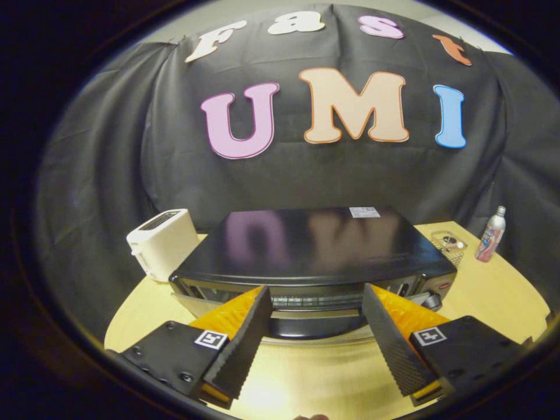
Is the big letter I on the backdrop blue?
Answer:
Yes, the letter I is blue.
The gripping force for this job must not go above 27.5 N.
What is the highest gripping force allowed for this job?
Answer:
27.5 N
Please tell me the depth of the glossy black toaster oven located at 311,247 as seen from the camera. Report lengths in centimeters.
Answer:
22.4
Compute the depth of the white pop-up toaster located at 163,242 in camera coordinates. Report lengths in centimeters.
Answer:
44.3
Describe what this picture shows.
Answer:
A gripper with two jaws faces a glossy black appliance on a wooden table, with a white toaster beside it and a dark cloth hung behind.
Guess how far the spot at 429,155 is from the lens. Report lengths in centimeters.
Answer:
48.9
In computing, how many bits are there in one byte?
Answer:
There are eight bits in one byte.
